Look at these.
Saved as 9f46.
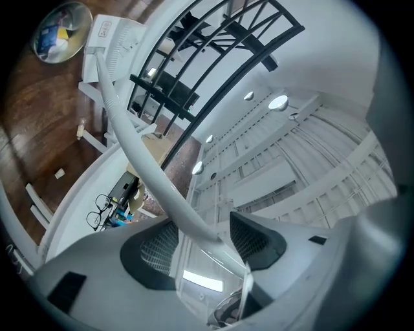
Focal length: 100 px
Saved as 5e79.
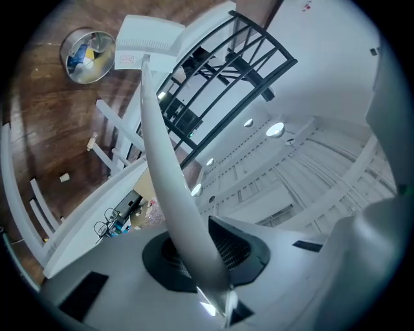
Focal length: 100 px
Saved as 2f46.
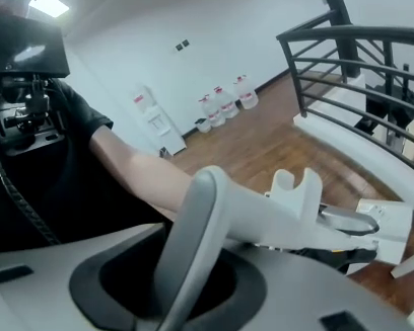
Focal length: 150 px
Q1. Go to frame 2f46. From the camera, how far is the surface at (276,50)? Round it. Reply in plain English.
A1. 7 ft from the camera.

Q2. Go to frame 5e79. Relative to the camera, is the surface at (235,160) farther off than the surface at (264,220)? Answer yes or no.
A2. yes

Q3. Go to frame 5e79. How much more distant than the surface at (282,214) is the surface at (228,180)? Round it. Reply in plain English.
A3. Around 9 ft, I think.

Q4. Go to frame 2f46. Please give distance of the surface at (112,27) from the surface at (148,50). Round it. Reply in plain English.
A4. About 2 ft apart.

